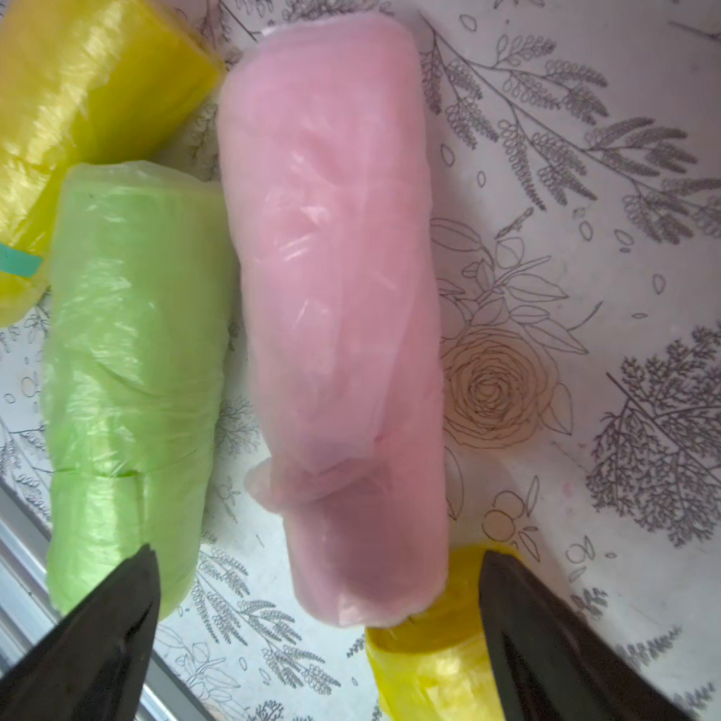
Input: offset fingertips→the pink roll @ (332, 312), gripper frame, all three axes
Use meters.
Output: Right 0.003 m, up 0.052 m, forward 0.029 m.
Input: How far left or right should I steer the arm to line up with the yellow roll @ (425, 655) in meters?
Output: Right 0.030 m.
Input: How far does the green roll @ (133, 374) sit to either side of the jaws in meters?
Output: Left 0.054 m.
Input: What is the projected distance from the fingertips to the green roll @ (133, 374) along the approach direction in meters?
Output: Approx. 0.040 m.
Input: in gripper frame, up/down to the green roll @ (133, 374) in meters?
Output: Up 0.030 m.
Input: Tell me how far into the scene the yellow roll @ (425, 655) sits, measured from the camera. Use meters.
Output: Approx. 0.111 m.
